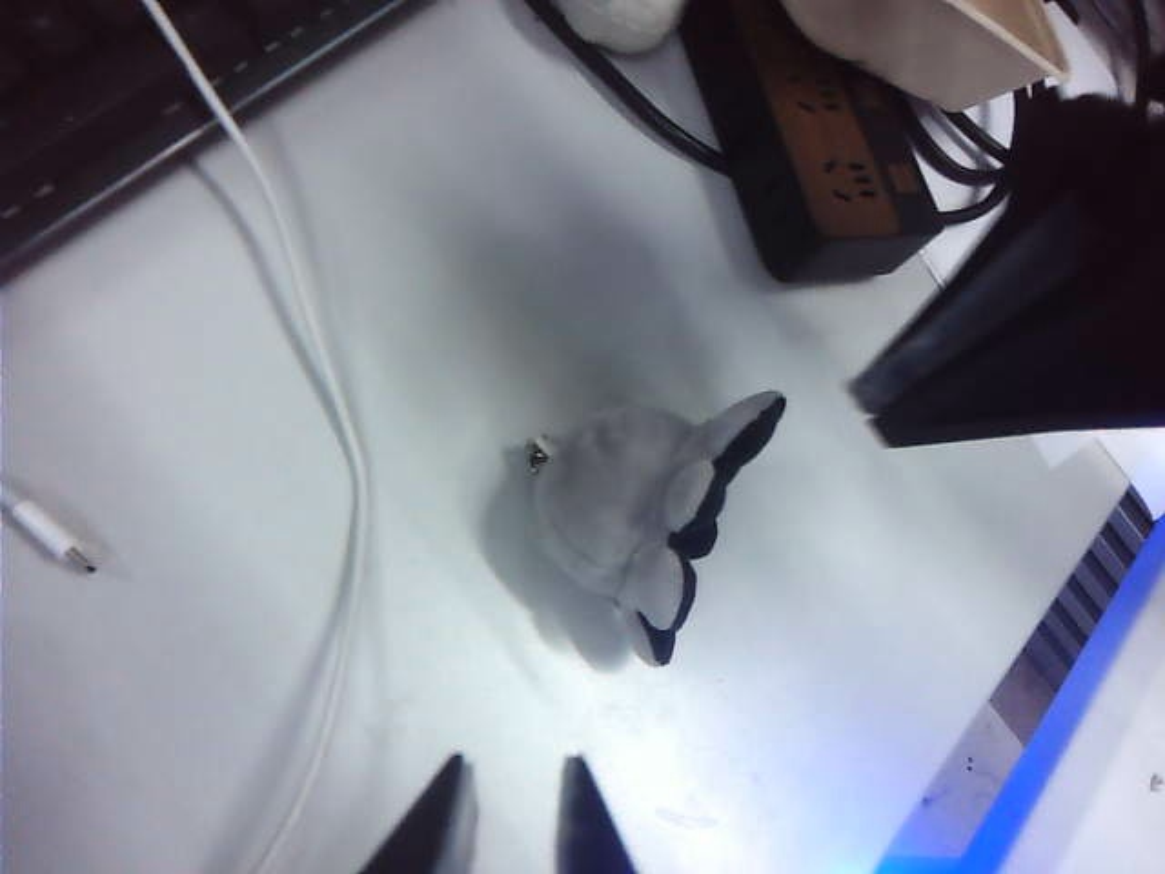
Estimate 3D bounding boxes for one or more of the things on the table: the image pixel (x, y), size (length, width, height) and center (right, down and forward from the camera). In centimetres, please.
white plush toy: [625, 503], [8.4, 5.9, 6.5], [1.5, 1.9, 26.0] cm

